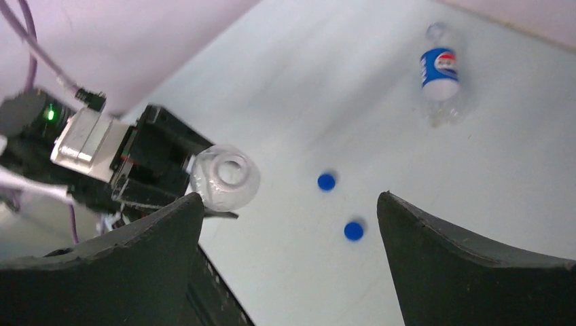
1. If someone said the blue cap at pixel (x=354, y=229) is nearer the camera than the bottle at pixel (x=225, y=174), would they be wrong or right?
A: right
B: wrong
B
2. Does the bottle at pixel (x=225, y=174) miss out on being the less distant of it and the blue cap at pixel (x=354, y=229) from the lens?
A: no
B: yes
A
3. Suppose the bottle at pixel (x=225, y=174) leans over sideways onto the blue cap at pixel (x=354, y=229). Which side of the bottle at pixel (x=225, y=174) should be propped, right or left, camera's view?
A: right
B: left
A
